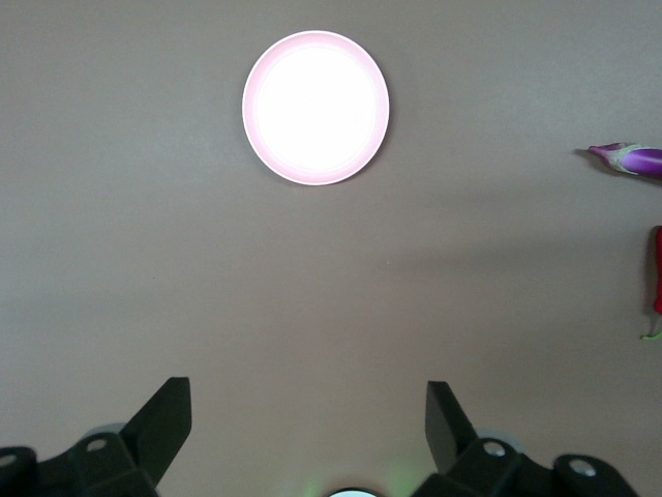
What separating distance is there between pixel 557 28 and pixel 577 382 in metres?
0.518

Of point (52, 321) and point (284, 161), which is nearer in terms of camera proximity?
point (284, 161)

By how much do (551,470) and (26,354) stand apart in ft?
2.659

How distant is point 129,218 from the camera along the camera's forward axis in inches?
23.86

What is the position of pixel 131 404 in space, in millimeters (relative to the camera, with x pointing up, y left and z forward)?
(-257, 344, 677)

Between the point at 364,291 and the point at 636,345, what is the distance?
0.426m

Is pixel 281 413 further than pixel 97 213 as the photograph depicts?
Yes

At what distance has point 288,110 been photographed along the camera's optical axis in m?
0.552

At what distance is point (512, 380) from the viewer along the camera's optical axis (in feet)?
2.070

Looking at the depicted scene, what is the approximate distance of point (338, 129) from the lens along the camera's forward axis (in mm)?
556

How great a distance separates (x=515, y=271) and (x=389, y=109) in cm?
30.0

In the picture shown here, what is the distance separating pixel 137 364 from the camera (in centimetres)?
66.0

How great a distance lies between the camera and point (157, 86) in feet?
1.846

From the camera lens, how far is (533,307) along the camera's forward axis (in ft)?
1.982

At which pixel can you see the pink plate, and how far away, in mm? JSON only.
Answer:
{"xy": [316, 106], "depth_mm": 550}

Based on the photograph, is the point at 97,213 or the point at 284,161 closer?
the point at 284,161

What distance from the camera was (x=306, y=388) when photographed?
65.3 centimetres

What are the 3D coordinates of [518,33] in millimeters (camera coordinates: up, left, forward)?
(289, -243, 524)
